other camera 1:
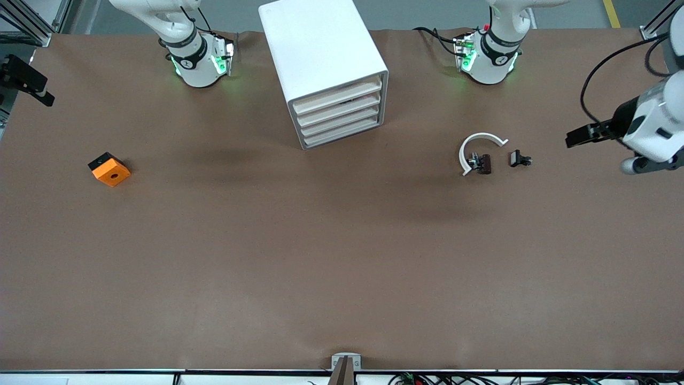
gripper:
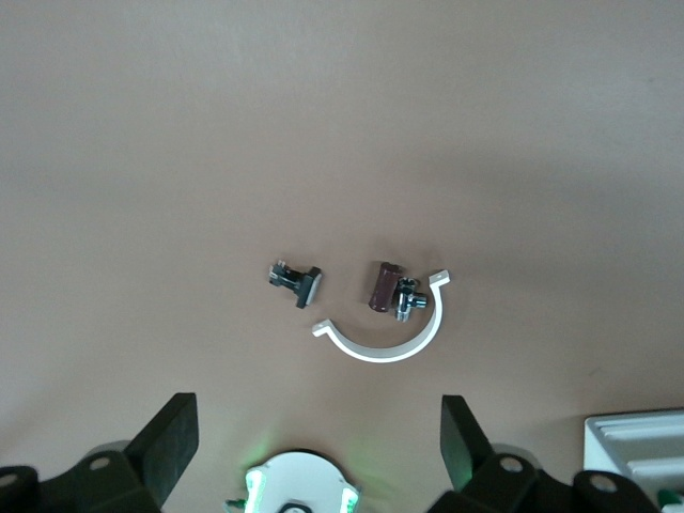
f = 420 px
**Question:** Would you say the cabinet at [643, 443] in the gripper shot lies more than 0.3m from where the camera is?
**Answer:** yes

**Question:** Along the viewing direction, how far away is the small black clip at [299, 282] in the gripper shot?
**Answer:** 0.542m

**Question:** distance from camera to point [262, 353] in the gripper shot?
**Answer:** 0.614m

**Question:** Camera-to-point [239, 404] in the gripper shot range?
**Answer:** 0.652m

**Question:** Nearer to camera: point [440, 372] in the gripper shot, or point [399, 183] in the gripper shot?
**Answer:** point [399, 183] in the gripper shot

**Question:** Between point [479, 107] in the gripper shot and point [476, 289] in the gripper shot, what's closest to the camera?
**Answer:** point [479, 107] in the gripper shot

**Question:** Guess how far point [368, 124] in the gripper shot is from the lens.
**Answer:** 0.483m

